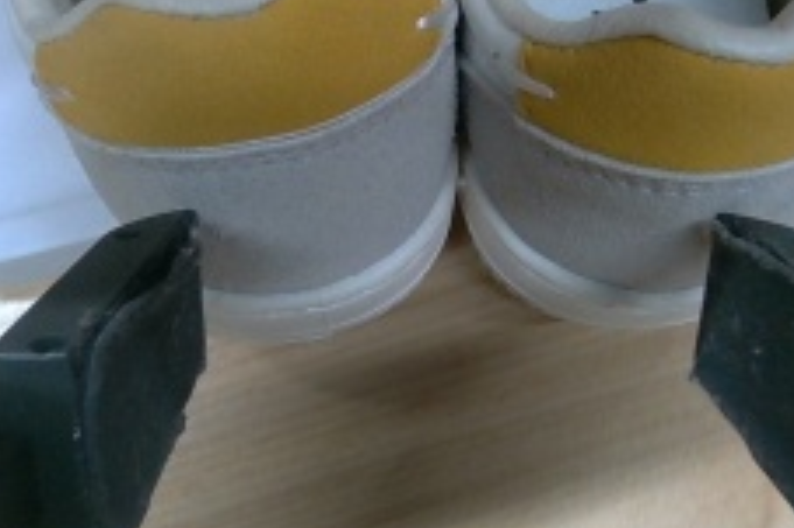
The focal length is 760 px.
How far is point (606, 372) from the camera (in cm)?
14.7
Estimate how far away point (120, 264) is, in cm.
8.1
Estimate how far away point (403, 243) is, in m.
0.11
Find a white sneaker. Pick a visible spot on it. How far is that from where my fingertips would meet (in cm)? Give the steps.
Where the fingertips would meet: at (443, 267), depth ≈ 11.4 cm
White sneaker: at (320, 113), depth ≈ 8.6 cm
Forward = object depth − fingertip depth = 8.6 − 11.4 = -2.8 cm
Right of the fingertips ≈ -1.6 cm
Down from the fingertips ≈ -1.9 cm
Total distance = √(forward² + right² + down²) = √((-2.8)² + (-1.6)² + (-1.9)²) = 3.7 cm
